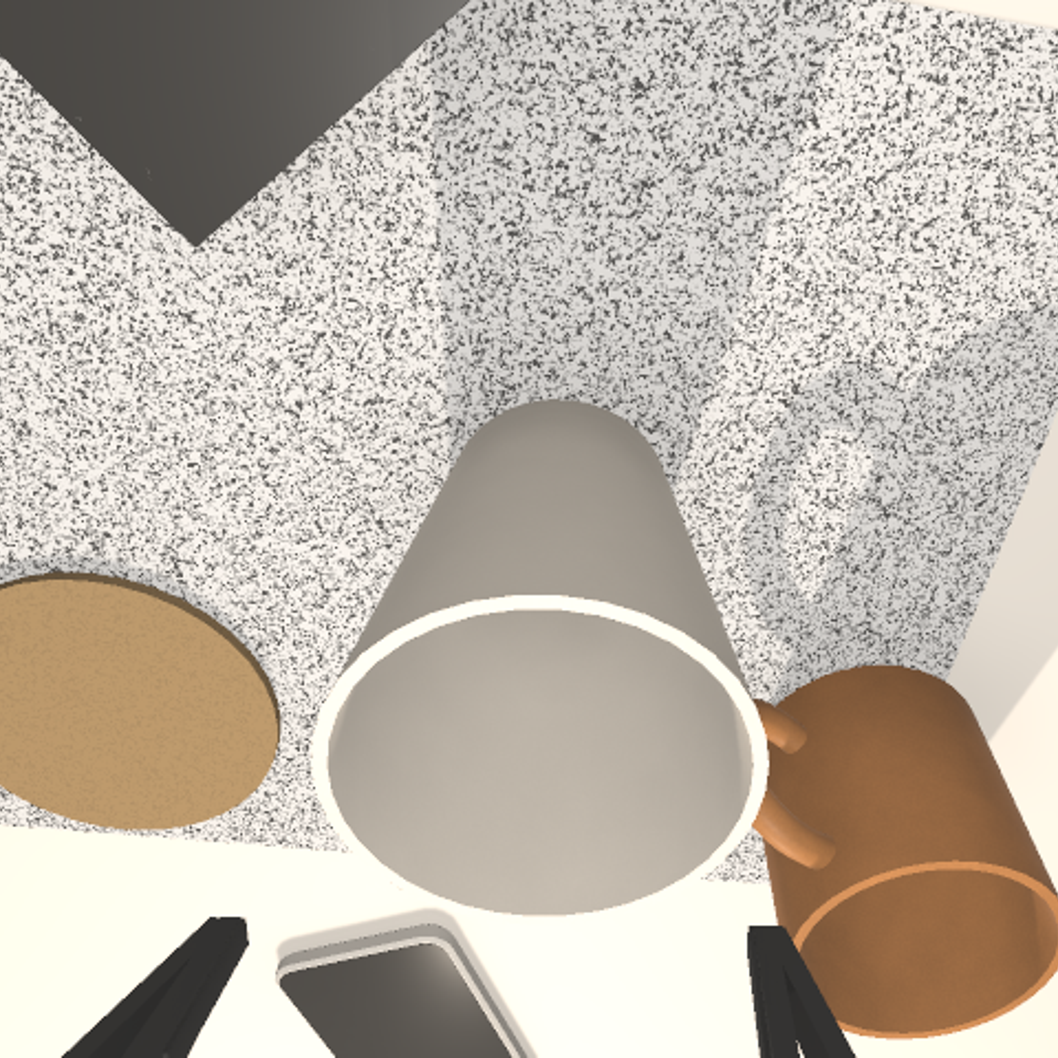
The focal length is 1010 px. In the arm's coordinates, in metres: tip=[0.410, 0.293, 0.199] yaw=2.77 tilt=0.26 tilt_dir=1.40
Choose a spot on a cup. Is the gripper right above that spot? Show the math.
Cup: pixel (545, 706)
Going straight down, the gripper lands at: (546, 420)
Error right in the image ≈ -0.001 m
Error up in the image ≈ -0.060 m
Image right, in the arm's axes = (cos(yaw), sin(yaw)) = (cos(2.77), sin(2.77)) = (-0.932, 0.363)
Image up, in the arm's axes = (-sin(yaw), cos(yaw)) = (-0.363, -0.932)
Move = error right × image right + error up × image up = -0.001 × (-0.932, 0.363) + (-0.060) × (-0.363, -0.932) = (0.023, 0.056) m
Target = tip + move = (0.410, 0.293) + (0.023, 0.056) = (0.433, 0.349) m
Length of the move = √(0.023² + 0.056²) = 0.061 m
Lined up (within 0.02 m)? 0.061 ≥ 0.02, so no
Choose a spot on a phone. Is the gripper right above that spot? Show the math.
Phone: pixel (397, 997)
Going straight down, the gripper lands at: (546, 420)
Error right in the image ≈ -0.068 m
Error up in the image ≈ -0.246 m
Image right, in the arm's axes = (cos(yaw), sin(yaw)) = (cos(2.77), sin(2.77)) = (-0.932, 0.363)
Image up, in the arm's axes = (-sin(yaw), cos(yaw)) = (-0.363, -0.932)
Move = error right × image right + error up × image up = -0.068 × (-0.932, 0.363) + (-0.246) × (-0.363, -0.932) = (0.153, 0.205) m
Target = tip + move = (0.410, 0.293) + (0.153, 0.205) = (0.563, 0.498) m
Length of the move = √(0.153² + 0.205²) = 0.256 m
Lined up (within 0.02 m)? 0.256 ≥ 0.02, so no
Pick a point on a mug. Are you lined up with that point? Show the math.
Mug: pixel (889, 814)
Going straight down, the gripper lands at: (546, 420)
Error right in the image ≈ 0.091 m
Error up in the image ≈ -0.091 m
Image right, in the arm's axes = (cos(yaw), sin(yaw)) = (cos(2.77), sin(2.77)) = (-0.932, 0.363)
Image up, in the arm's axes = (-sin(yaw), cos(yaw)) = (-0.363, -0.932)
Move = error right × image right + error up × image up = 0.091 × (-0.932, 0.363) + (-0.091) × (-0.363, -0.932) = (-0.052, 0.118) m
Target = tip + move = (0.410, 0.293) + (-0.052, 0.118) = (0.358, 0.411) m
Length of the move = √((-0.052)² + 0.118²) = 0.129 m
Lined up (within 0.02 m)? 0.129 ≥ 0.02, so no
